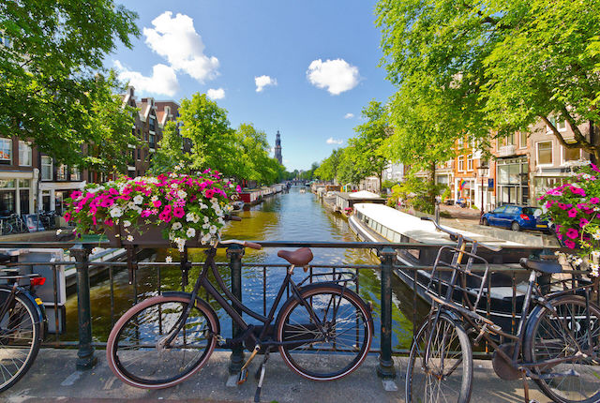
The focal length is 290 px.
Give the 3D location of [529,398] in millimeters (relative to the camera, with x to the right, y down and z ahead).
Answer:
(1749, 1506, 2211)

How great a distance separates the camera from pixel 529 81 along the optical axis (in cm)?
823

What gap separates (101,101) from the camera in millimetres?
10812

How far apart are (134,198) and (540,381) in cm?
337

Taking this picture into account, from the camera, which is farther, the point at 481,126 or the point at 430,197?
the point at 430,197

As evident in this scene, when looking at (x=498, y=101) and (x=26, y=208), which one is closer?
(x=498, y=101)

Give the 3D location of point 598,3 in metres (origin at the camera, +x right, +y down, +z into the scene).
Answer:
(7.23, -4.80, 7.02)

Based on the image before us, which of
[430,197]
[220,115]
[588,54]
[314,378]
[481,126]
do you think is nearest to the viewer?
[314,378]

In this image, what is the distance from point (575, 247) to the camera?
2.55 metres

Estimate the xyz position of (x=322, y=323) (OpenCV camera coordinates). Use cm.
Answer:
(20, 108, 257)

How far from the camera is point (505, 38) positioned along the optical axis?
29.2 ft

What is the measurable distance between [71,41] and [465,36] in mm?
13189

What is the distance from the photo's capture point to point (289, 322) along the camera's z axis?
2582 millimetres

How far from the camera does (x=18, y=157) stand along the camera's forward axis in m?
20.3

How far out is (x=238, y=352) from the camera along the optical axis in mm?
2576

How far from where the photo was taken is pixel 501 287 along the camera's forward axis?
7.18 meters

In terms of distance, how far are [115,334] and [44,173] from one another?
28.3 metres

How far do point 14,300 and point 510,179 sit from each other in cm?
3178

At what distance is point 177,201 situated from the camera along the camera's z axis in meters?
2.38

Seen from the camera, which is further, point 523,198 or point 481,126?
point 523,198

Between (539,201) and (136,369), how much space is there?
160 inches

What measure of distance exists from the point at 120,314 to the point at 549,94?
1530cm

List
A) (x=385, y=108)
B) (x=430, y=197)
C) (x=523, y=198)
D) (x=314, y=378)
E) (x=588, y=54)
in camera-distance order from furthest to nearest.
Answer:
1. (x=523, y=198)
2. (x=430, y=197)
3. (x=385, y=108)
4. (x=588, y=54)
5. (x=314, y=378)
